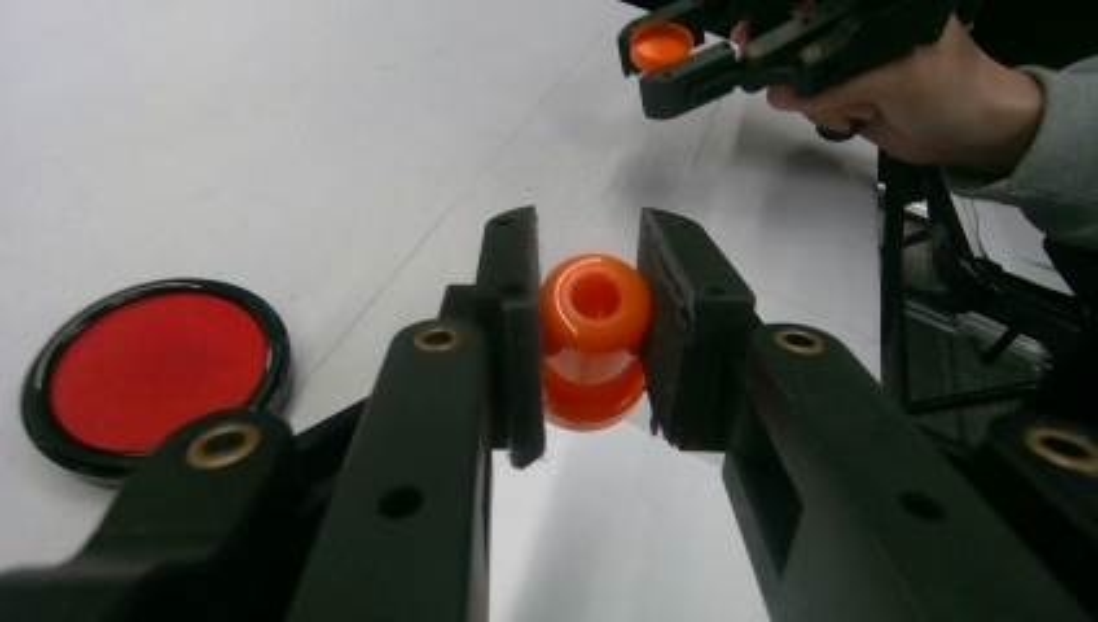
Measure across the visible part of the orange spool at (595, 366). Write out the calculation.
True size ≈ 3.2 cm
Edge pixels: (595, 255), (595, 428)
Size in pixels = 428 - 255 = 173 px
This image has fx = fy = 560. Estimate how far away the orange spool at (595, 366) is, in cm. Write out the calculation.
Distance from the camera = focal length · true size / size in pixels = 560 · 3.2 / 173 = 10.4 cm
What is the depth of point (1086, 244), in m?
0.288
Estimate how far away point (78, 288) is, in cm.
19.0
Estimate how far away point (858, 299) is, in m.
0.268
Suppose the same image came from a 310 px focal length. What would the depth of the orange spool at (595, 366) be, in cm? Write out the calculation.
Distance from the camera = focal length · true size / size in pixels = 310 · 3.2 / 173 = 5.7 cm
